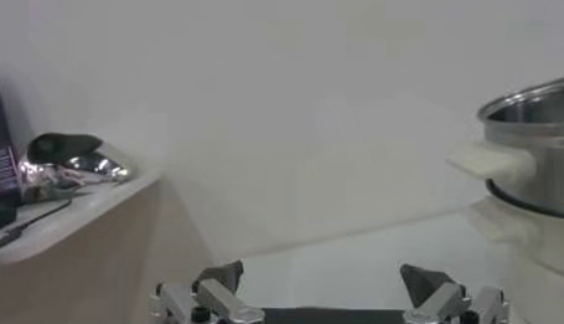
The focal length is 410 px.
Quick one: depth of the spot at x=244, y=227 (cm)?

Looks like 78.3 cm.

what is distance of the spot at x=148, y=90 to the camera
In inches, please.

I'd say 29.5 in.

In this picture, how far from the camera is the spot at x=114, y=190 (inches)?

The camera is 25.8 in from the spot at x=114, y=190.

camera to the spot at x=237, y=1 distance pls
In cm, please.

The spot at x=237, y=1 sits about 69.8 cm away.

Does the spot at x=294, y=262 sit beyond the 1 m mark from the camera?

no

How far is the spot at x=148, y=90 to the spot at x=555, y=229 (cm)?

Estimated: 66.0 cm.

